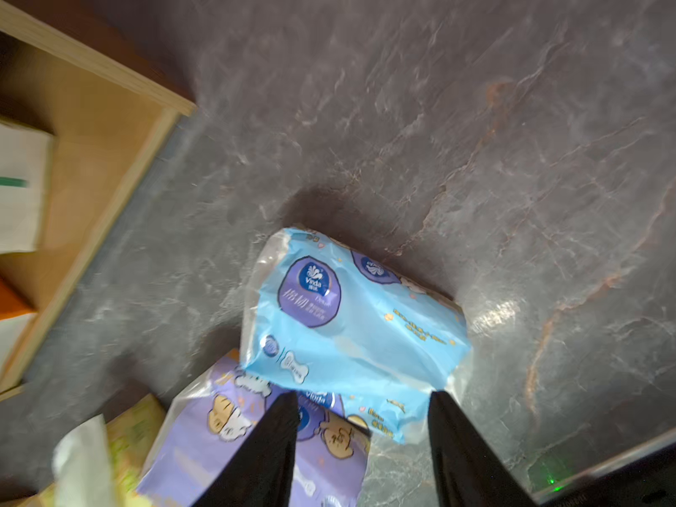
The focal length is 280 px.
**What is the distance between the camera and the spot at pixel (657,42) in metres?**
0.168

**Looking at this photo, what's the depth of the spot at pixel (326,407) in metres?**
0.210

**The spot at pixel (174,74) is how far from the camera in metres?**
0.238

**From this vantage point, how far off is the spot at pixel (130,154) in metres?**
0.233

